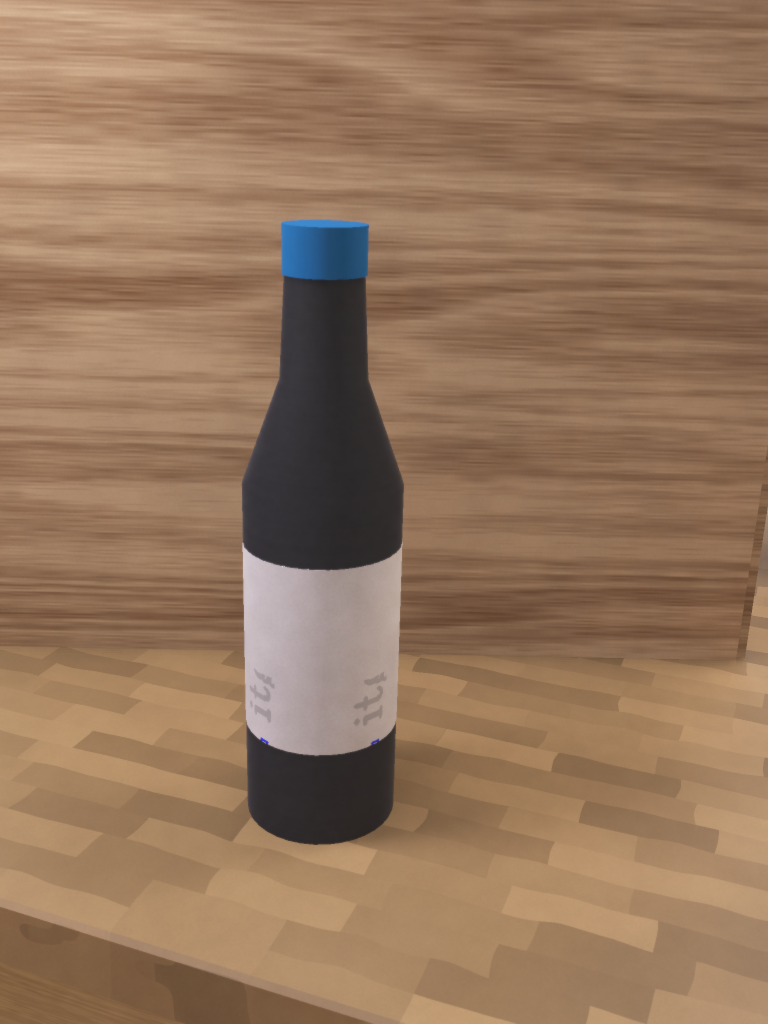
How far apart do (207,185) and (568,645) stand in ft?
0.961

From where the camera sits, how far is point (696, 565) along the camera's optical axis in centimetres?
56.0

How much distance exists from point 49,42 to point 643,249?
11.06 inches

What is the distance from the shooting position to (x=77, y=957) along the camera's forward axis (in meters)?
0.381

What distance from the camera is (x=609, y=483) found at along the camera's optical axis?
54.5 centimetres

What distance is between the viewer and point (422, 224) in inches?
19.76

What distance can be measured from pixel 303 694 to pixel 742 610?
0.275m

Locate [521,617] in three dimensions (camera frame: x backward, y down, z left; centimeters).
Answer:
(-56.9, 5.5, -7.2)

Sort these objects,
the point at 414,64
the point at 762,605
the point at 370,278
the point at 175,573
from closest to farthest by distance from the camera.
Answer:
the point at 414,64 → the point at 370,278 → the point at 175,573 → the point at 762,605

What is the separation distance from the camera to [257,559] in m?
0.393

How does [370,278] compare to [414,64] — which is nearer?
[414,64]

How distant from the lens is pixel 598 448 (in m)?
0.538

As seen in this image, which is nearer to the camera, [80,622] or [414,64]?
[414,64]

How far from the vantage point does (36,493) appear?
21.43 inches

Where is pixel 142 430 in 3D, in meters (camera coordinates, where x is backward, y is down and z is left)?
(-0.534, -0.040, 0.118)

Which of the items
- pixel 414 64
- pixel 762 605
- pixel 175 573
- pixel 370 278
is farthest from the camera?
pixel 762 605

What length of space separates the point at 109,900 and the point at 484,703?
208 mm

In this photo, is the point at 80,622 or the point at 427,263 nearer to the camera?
the point at 427,263

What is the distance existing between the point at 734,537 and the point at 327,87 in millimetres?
295

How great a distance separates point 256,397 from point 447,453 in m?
0.098

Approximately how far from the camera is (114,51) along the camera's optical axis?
477 mm

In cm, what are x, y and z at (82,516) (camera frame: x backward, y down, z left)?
(-54.8, 0.2, 15.2)

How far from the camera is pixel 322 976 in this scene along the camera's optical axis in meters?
0.357
